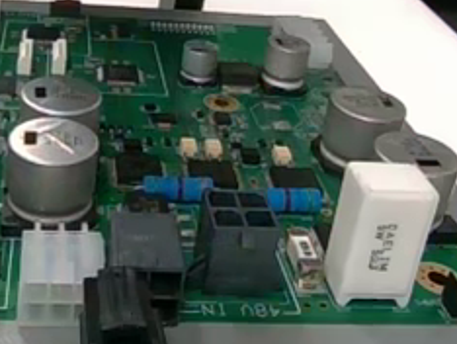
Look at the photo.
Does a leftward nudge carry the green circuit board at (155, 108) toward the centre or away from the centre of the image? away from the centre
When the white block at (379, 229) is dragged toward the photo's centre, which side of it leads, left or right? left
